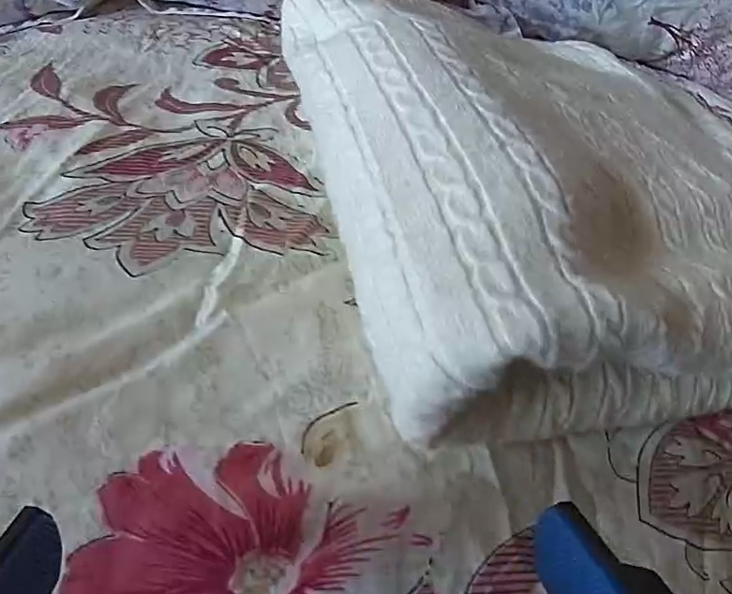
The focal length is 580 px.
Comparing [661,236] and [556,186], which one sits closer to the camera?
[556,186]

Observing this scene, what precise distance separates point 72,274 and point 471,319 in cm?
11.6

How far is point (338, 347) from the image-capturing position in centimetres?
15.3

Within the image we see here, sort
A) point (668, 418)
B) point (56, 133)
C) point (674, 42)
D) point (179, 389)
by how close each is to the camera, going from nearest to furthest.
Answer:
point (179, 389) < point (668, 418) < point (56, 133) < point (674, 42)

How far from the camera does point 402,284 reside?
4.79 inches

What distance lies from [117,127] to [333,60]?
90 millimetres

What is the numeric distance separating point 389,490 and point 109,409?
0.231 ft

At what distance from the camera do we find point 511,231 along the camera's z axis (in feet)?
0.388

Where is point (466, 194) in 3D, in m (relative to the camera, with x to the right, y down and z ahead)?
(0.023, -0.023, 0.127)

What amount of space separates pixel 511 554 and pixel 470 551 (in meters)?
0.011

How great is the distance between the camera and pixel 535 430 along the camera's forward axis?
13.8 cm

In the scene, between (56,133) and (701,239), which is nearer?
(701,239)

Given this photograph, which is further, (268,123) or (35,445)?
(268,123)

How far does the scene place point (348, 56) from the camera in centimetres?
17.8

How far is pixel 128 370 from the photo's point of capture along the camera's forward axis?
0.135 metres

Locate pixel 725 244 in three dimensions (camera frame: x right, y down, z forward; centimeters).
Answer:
(11.4, -1.9, 15.6)

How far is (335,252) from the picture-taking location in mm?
179

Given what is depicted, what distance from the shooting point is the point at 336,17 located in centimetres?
21.0

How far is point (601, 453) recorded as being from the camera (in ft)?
0.494

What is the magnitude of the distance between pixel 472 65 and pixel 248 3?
0.544 feet

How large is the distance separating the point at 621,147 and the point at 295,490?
140 mm

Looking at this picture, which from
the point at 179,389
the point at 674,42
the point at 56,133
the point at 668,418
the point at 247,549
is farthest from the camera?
the point at 674,42

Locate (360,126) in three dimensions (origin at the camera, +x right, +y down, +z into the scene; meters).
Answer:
(-0.001, -0.048, 0.157)
